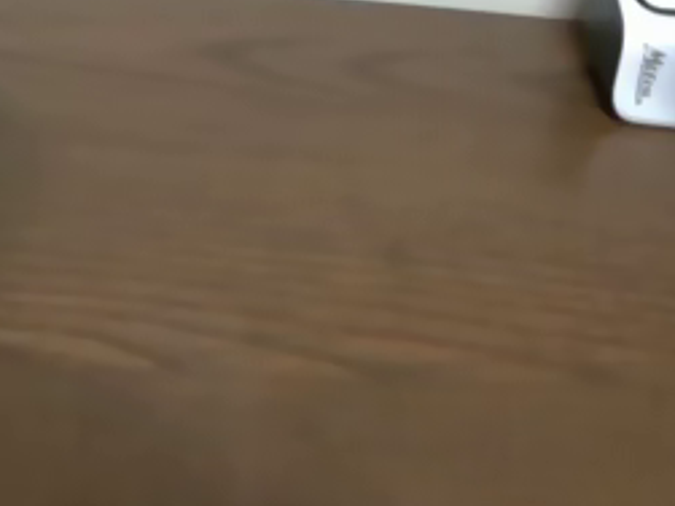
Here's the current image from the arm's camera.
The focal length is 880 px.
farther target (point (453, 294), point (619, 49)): Point (619, 49)
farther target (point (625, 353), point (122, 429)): Point (625, 353)
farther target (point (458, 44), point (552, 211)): Point (458, 44)
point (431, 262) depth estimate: 391 mm
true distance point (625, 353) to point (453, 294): 75 mm
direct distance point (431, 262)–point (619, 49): 191 mm
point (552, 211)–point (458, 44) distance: 179 mm
